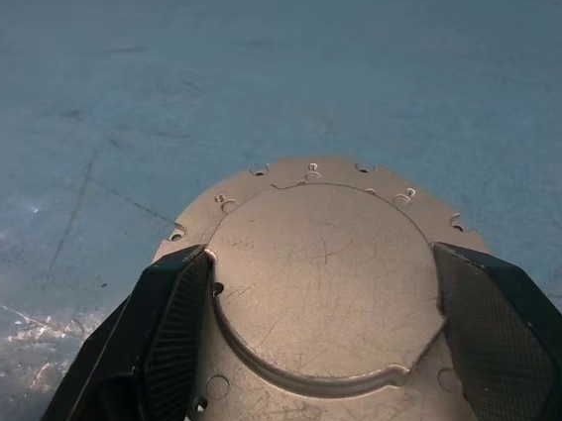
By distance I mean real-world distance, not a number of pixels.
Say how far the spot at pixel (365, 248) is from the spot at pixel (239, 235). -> 3.3 centimetres
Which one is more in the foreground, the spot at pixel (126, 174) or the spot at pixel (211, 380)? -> The spot at pixel (211, 380)
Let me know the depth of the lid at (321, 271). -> 9.6 centimetres
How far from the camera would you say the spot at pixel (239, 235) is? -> 10.4 centimetres
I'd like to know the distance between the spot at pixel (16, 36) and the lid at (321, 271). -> 30.8 centimetres
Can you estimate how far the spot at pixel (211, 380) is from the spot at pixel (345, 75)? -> 18.3 centimetres
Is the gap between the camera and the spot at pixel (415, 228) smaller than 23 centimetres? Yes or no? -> Yes
